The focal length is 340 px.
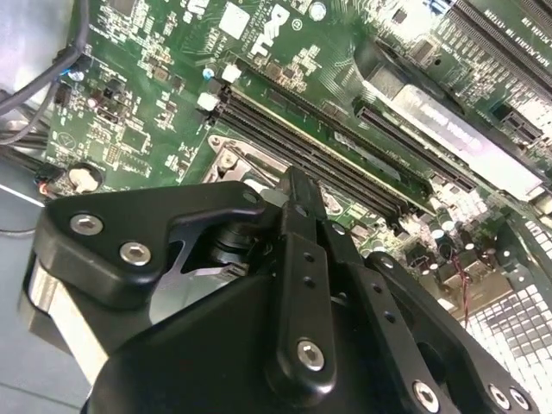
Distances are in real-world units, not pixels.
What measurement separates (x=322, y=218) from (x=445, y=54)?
0.378 ft

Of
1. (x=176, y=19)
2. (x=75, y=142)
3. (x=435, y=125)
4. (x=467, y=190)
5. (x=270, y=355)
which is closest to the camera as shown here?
(x=270, y=355)

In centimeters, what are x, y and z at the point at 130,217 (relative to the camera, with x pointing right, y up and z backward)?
(-3.4, -0.3, -7.9)

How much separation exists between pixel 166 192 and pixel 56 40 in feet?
0.580

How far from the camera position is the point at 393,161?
211mm

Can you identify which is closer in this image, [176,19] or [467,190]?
[176,19]

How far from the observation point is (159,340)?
0.060m

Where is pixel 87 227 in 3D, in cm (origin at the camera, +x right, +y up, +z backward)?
(-3.9, -0.5, -7.1)

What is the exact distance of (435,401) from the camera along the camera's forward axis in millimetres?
64

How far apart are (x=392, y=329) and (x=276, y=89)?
0.144 m

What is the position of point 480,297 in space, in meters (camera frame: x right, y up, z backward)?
(0.147, -0.066, -0.240)

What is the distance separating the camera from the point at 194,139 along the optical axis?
0.717 feet

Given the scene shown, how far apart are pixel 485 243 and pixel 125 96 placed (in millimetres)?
262

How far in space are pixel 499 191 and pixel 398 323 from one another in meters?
0.091

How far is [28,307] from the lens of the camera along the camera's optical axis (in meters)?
0.077

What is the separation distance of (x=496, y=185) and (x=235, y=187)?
0.105 metres

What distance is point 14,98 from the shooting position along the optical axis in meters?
0.161

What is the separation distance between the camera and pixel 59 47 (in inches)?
8.06

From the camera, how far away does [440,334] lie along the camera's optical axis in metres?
0.094

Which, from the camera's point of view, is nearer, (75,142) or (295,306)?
(295,306)

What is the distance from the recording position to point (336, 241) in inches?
4.65

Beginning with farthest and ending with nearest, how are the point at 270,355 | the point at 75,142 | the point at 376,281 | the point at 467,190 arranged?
the point at 75,142 → the point at 467,190 → the point at 376,281 → the point at 270,355
